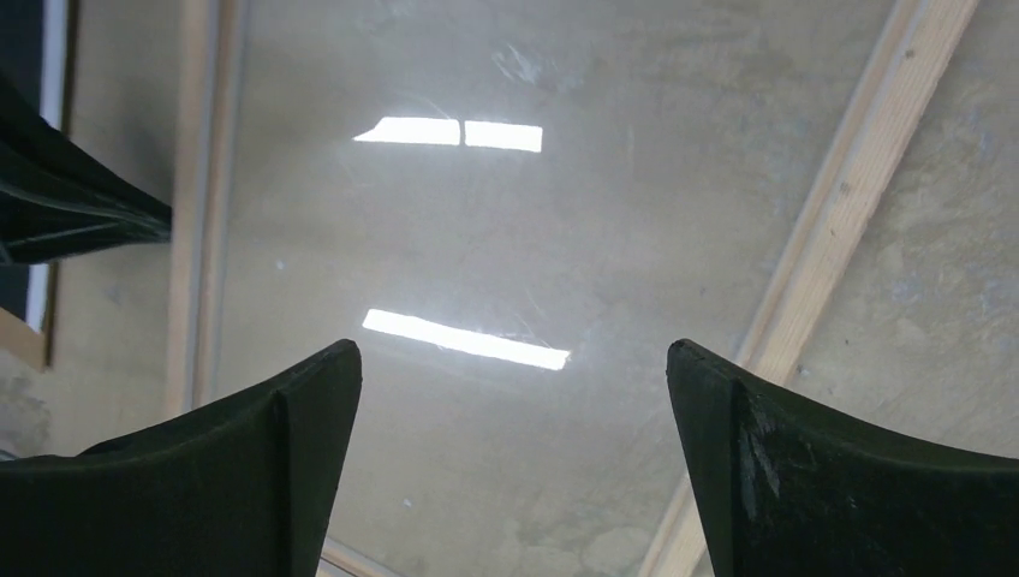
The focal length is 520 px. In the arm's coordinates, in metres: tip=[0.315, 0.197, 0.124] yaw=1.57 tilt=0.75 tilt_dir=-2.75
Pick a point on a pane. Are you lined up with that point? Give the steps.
Pane: pixel (525, 167)
Spot straight below the gripper: (593, 281)
Gap right in the picture ≈ -0.033 m
Gap up in the picture ≈ 0.054 m
Picture right, in the arm's axes = (cos(yaw), sin(yaw)) = (cos(1.57), sin(1.57)) = (0.001, 1.000)
Picture up, in the arm's axes = (-sin(yaw), cos(yaw)) = (-1.000, 0.001)
Move = gap right × picture right + gap up × picture up = -0.033 × (0.001, 1.000) + 0.054 × (-1.000, 0.001) = (-0.054, -0.033) m
Goal = tip + move = (0.315, 0.197) + (-0.054, -0.033) = (0.261, 0.164) m
Length of the move = √((-0.054)² + (-0.033)²) = 0.063 m
Lined up (within 0.02 m)? 0.063 ≥ 0.02, so no
